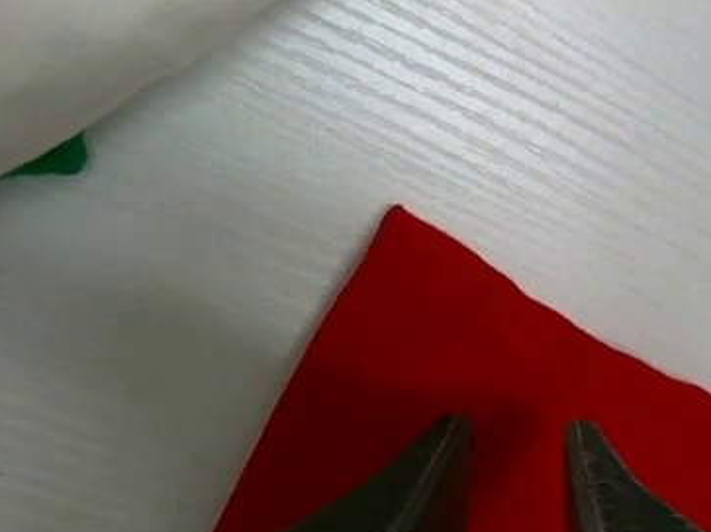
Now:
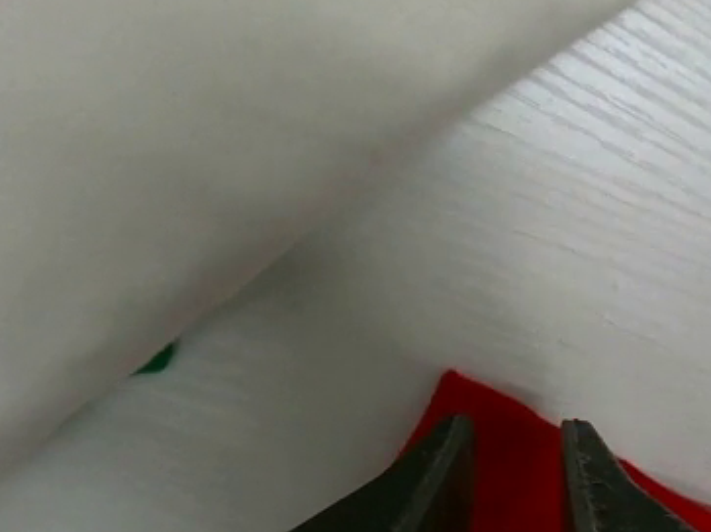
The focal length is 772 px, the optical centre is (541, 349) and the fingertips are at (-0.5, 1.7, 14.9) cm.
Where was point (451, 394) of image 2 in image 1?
[394, 231]
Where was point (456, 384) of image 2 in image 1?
[400, 221]
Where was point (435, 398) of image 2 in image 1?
[379, 235]
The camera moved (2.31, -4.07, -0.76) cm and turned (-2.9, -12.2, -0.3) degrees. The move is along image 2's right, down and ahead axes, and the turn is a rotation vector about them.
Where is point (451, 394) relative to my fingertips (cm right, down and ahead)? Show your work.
In image 1: (394, 231)
Lens distortion: small
Without the rotation = (394, 231) rotated by (2.9, 12.2, 0.3) degrees = (560, 193)
Disparity in y = 193 − 394 = -201 px
Pixels from centre = 193 − 349 = -156 px
Depth = (focal length × move down − pixels from centre × move ahead) ÷ disparity = (772 × (-4.07) − (-156) × (-0.76)) ÷ (-201) = (-3142.04 − 118.56) ÷ (-201) = -3260.6 ÷ (-201) = 16.2 cm
Right of the camera = (x − centre x) × depth ÷ focal length = (451 − 541) × 16.2 ÷ 772 = -1.9 cm
Down from the camera = (y − centre y) × depth ÷ focal length = (394 − 349) × 16.2 ÷ 772 = 0.9 cm
From the fingertips = (right, down, depth) − fingertips = (-1.9, 0.9, 16.2) − (-0.5, 1.7, 14.9) = (-1.4, -0.8, 1.3) cm
Between the fingers? maybe
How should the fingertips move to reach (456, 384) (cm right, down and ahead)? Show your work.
In image 1: (400, 221)
Lens distortion: small
Without the rotation = (400, 221) rotated by (2.9, 12.2, 0.3) degrees = (566, 182)
Disparity in y = 182 − 384 = -202 px
Pixels from centre = 182 − 349 = -167 px
Depth = (focal length × move down − pixels from centre × move ahead) ÷ disparity = (772 × (-4.07) − (-167) × (-0.76)) ÷ (-202) = (-3142.04 − 126.92) ÷ (-202) = -3268.96 ÷ (-202) = 16.2 cm
Right of the camera = (x − centre x) × depth ÷ focal length = (456 − 541) × 16.2 ÷ 772 = -1.8 cm
Down from the camera = (y − centre y) × depth ÷ focal length = (384 − 349) × 16.2 ÷ 772 = 0.7 cm
From the fingertips = (right, down, depth) − fingertips = (-1.8, 0.7, 16.2) − (-0.5, 1.7, 14.9) = (-1.3, -1.0, 1.3) cm
Between the fingers? no
